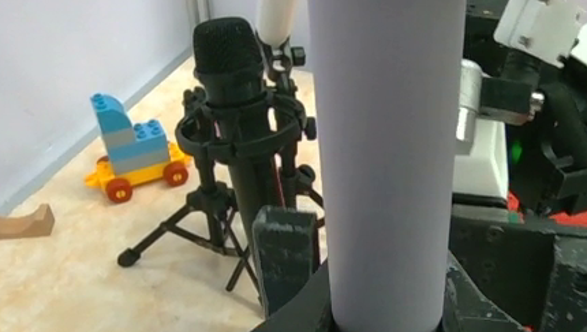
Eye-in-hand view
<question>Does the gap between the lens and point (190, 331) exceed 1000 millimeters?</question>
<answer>no</answer>
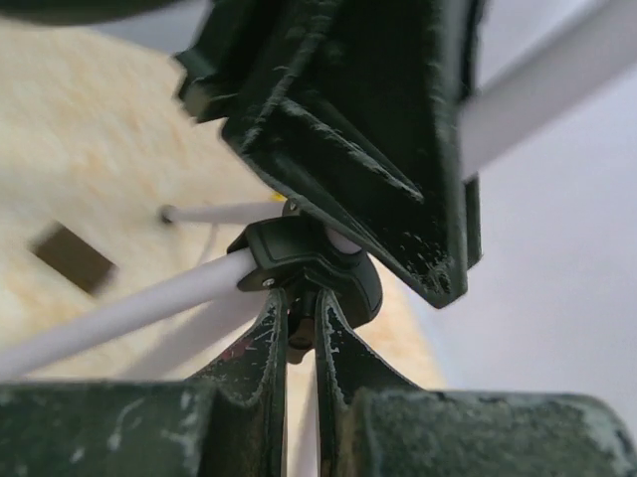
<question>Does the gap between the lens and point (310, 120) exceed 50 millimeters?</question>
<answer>yes</answer>
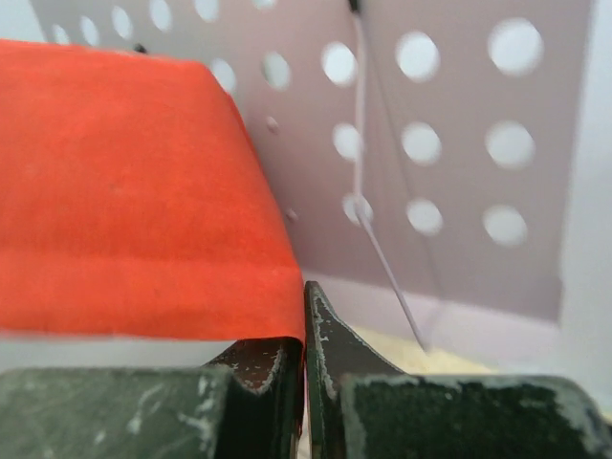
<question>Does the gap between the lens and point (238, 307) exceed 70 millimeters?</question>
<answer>yes</answer>
